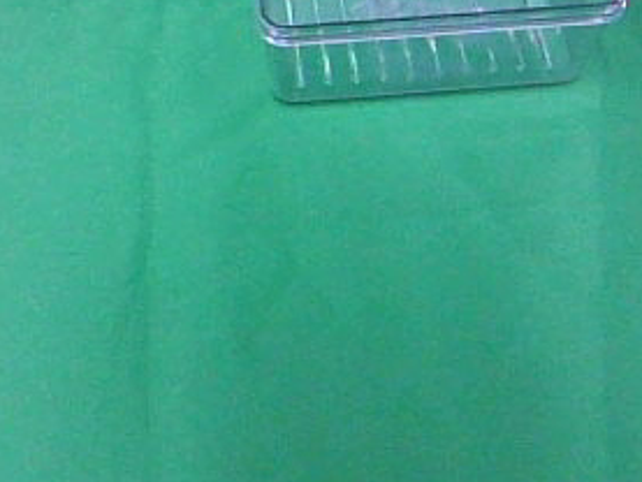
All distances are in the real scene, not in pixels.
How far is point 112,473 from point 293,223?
4.20 inches

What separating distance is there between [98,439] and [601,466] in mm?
157

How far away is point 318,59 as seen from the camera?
16.95 inches

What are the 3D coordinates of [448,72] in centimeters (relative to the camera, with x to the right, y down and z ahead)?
(4.9, -6.5, 44.2)

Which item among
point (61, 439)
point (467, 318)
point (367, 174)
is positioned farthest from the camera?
point (367, 174)

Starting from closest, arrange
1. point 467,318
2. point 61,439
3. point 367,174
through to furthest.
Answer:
point 61,439 < point 467,318 < point 367,174

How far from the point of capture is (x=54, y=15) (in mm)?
461

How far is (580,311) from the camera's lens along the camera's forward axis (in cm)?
40.5

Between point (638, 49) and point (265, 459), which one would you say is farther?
point (638, 49)

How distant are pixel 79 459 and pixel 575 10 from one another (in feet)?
0.751

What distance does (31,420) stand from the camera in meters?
0.375

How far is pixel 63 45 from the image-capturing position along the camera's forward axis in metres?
0.453

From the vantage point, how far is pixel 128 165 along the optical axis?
42.5 centimetres

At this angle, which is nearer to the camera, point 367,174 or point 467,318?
point 467,318

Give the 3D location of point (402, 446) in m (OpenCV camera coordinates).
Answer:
(0.025, 0.063, 0.378)

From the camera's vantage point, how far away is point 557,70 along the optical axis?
0.452 meters

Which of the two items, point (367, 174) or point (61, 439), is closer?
point (61, 439)

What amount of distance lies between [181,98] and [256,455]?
0.144 metres

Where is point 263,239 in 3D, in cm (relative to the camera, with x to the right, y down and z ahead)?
(-2.1, 0.0, 41.2)

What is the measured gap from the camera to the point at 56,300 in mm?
396

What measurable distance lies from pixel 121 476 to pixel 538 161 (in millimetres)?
188

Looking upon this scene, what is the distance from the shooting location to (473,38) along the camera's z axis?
0.428 meters
